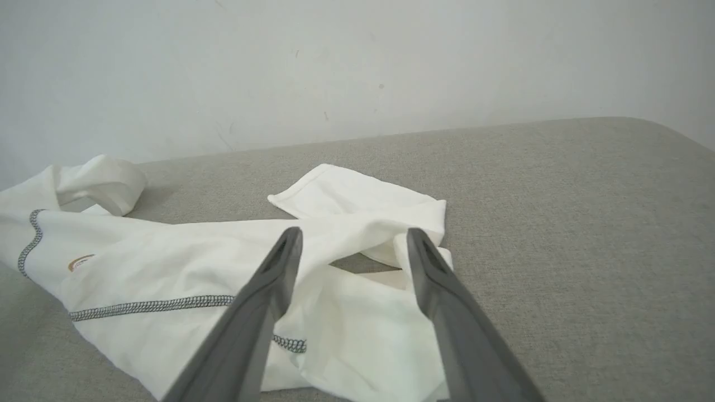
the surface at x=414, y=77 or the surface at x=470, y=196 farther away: the surface at x=414, y=77
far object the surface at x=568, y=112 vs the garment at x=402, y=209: the surface at x=568, y=112
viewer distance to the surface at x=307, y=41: 50.4 cm
